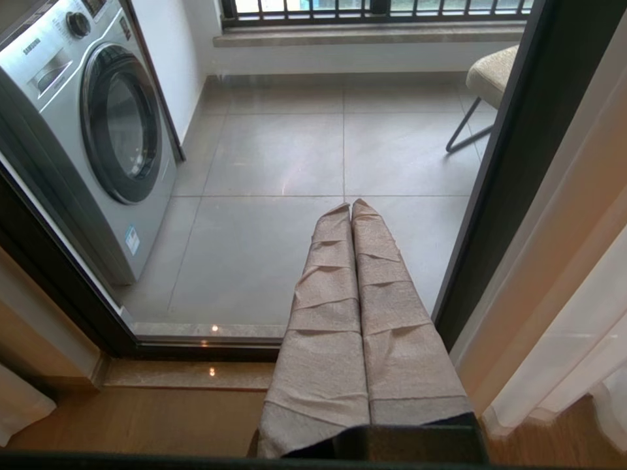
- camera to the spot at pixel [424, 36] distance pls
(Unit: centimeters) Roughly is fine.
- 195 cm
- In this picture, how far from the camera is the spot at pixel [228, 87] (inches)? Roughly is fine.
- 87 in
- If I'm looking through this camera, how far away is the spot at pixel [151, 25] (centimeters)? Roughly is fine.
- 153 cm
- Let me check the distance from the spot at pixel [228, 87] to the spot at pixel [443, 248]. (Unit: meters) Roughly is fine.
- 1.40 m
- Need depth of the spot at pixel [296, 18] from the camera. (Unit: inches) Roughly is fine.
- 80 in
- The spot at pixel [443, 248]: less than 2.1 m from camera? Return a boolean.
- True
